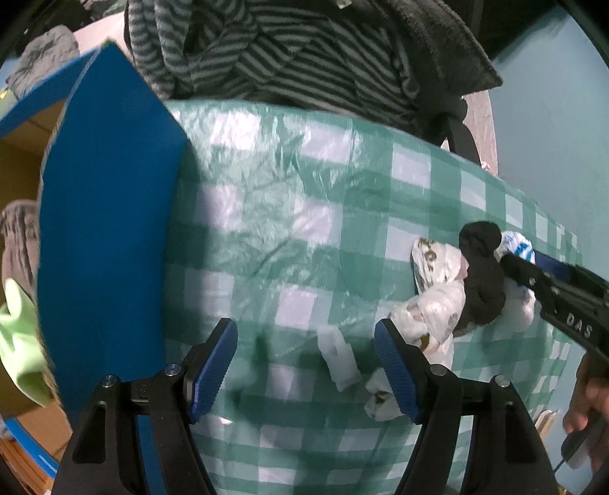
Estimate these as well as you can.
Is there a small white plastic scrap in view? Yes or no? yes
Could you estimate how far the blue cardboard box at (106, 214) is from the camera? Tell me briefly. Close to 8.1 centimetres.
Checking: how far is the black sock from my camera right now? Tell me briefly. Roughly 13.7 centimetres.
